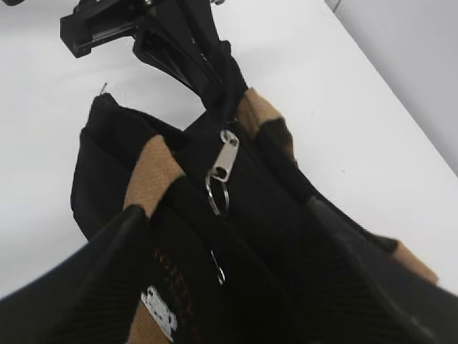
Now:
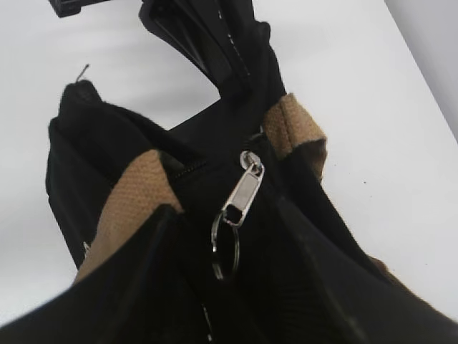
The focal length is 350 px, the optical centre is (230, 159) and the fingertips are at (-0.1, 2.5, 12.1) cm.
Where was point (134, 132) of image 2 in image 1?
[144, 125]
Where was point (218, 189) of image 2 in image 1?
[208, 158]
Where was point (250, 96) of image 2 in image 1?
[225, 98]
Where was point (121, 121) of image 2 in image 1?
[133, 117]
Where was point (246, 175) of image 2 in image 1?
[226, 146]
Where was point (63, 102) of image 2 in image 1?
[91, 111]
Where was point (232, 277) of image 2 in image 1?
[227, 213]
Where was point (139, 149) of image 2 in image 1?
[148, 136]
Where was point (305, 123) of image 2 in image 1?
[265, 108]
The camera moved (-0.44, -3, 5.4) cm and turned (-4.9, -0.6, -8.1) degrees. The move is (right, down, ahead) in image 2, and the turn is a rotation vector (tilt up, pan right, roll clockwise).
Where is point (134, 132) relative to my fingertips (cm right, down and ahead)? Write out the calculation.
Same point in image 1: (144, 125)
Lens distortion: small
With the camera's turn undone = (144, 125) rotated by (4.9, 0.6, 8.1) degrees = (155, 83)
Parallax in y = 83 - 132 = -49 px
Pixels from centre = 83 - 159 = -76 px
Depth = (focal length * move down - pixels from centre * move ahead) / parallax = (350 * (-3) - (-76) * 5.4) / (-49) = (-1050 - (-410.4)) / (-49) = -639.6 / (-49) = 13.1 cm
Right of the camera = (x - centre x) * depth / focal length = (134 - 230) * 13.1 / 350 = -3.6 cm
Down from the camera = (y - centre y) * depth / focal length = (132 - 159) * 13.1 / 350 = -1.0 cm
Offset = (right, down, depth) - fingertips = (-3.6, -1.0, 13.1) - (-0.1, 2.5, 12.1) = (-3.5, -3.5, 1.0) cm
Would closing now pinch that exact spot? no
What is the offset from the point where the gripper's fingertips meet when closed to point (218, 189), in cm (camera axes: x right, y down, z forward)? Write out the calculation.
Same point in image 1: (208, 158)
Lens distortion: small
With the camera's turn undone = (208, 158) rotated by (4.9, 0.6, 8.1) degrees = (214, 125)
Parallax in y = 125 - 189 = -64 px
Pixels from centre = 125 - 159 = -34 px
Depth = (focal length * move down - pixels from centre * move ahead) / parallax = (350 * (-3) - (-34) * 5.4) / (-64) = (-1050 - (-183.6)) / (-64) = -866.4 / (-64) = 13.5 cm
Right of the camera = (x - centre x) * depth / focal length = (218 - 230) * 13.5 / 350 = -0.5 cm
Down from the camera = (y - centre y) * depth / focal length = (189 - 159) * 13.5 / 350 = 1.2 cm
Offset = (right, down, depth) - fingertips = (-0.5, 1.2, 13.5) - (-0.1, 2.5, 12.1) = (-0.4, -1.3, 1.4) cm
Would closing now pinch that exact spot? no
